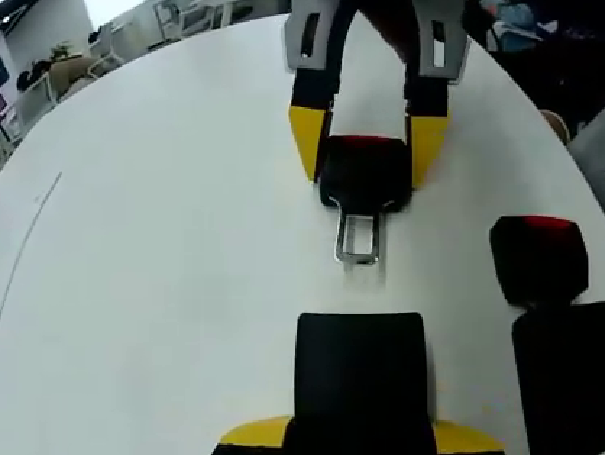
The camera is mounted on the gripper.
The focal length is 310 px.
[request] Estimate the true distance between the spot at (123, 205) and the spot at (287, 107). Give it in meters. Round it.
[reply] It comes to 0.16 m.
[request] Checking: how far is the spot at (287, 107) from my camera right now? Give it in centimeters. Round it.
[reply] Around 27 cm.
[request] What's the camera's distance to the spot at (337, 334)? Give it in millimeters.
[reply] Roughly 110 mm.
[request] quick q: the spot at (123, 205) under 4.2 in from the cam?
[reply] No.
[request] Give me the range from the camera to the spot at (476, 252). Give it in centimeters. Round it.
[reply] 15 cm or so.
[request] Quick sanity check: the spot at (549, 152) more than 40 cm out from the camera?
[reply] No.
